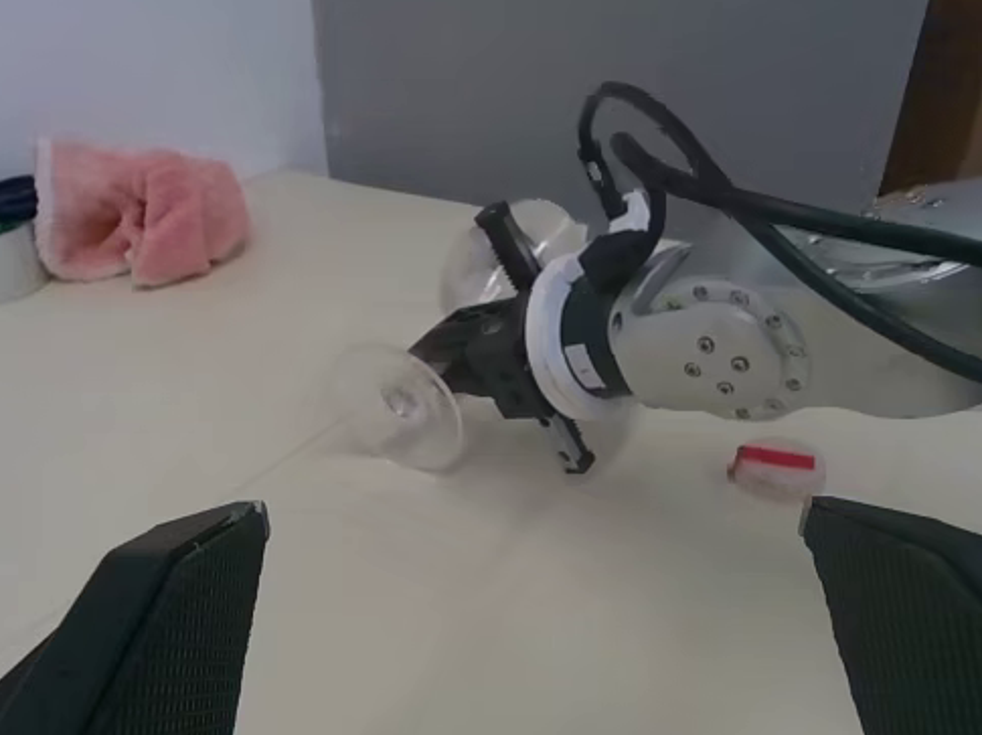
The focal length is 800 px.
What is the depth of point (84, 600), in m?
0.07
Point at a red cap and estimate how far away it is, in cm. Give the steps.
Position in the image: (770, 466)
Edges: (730, 464), (824, 476)
Span in the image = √((824 − 730)² + (476 − 464)²) = 95 px
Actual span ≈ 4.1 cm
Distance = focal length × actual span ÷ span in the image = 800 × 4.1 ÷ 95 = 34.5 cm
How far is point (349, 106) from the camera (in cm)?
81.9
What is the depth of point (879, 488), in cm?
34.0
